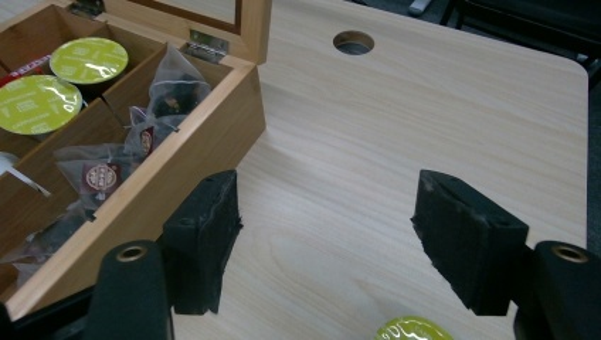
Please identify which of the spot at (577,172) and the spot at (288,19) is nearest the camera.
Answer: spot at (577,172)
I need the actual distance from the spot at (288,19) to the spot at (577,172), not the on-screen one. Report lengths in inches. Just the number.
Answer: 13.9
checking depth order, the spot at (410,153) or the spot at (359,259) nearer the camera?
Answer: spot at (359,259)
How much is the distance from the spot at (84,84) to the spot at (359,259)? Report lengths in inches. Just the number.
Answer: 9.6
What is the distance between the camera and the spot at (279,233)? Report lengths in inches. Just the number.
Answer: 9.4
